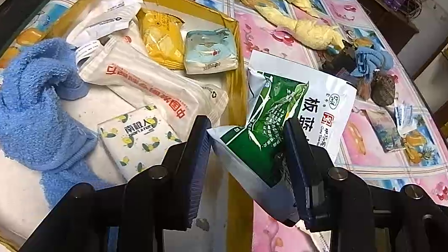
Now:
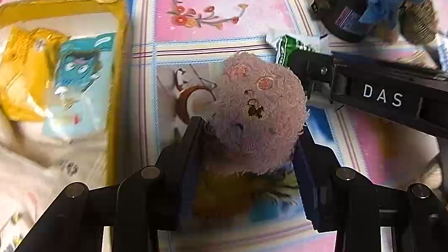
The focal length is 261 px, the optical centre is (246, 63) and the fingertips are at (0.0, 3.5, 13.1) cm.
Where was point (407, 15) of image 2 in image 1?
[376, 85]
